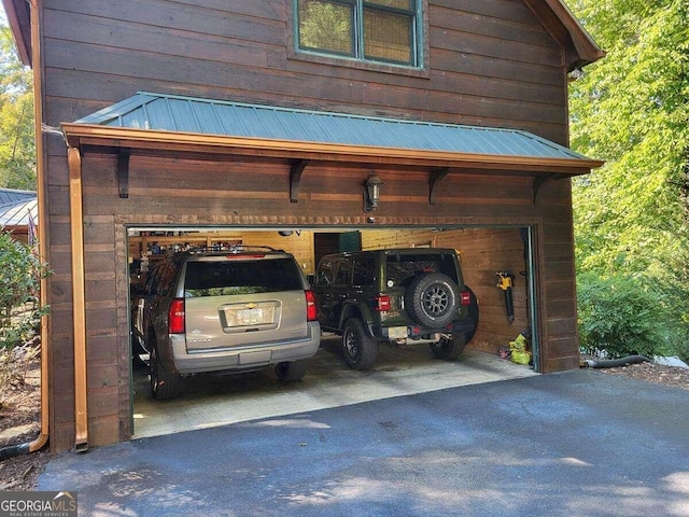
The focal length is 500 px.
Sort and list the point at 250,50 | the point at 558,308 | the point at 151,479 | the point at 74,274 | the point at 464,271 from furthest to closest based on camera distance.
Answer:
the point at 464,271 > the point at 558,308 > the point at 250,50 > the point at 74,274 > the point at 151,479

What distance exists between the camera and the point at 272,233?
1251 centimetres

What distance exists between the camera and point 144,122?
4.54 m

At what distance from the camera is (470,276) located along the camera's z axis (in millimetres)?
8711

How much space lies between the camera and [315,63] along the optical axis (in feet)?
19.7

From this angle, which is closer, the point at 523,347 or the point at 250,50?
the point at 250,50

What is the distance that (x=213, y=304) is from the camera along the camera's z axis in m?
5.55

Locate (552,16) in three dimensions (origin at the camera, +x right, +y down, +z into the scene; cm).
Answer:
(299, -347, 718)

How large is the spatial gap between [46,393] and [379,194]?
399 cm

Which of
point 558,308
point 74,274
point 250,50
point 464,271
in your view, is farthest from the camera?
point 464,271

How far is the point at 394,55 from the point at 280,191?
261 centimetres

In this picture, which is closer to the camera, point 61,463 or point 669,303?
point 61,463

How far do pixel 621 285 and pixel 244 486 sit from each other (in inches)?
266

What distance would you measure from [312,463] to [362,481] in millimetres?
531

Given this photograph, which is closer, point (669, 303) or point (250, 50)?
point (250, 50)

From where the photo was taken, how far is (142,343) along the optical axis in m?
7.18

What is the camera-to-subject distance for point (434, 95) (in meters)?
6.64

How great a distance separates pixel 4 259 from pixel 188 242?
288 inches

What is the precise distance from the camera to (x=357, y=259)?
8.01 m

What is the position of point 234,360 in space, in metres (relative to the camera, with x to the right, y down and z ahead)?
(-1.23, 1.14, 5.59)

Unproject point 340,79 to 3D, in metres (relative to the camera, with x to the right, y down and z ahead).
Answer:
(-0.05, -2.21, 6.15)

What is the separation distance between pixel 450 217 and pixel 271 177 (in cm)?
238

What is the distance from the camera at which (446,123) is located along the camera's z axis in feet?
21.8
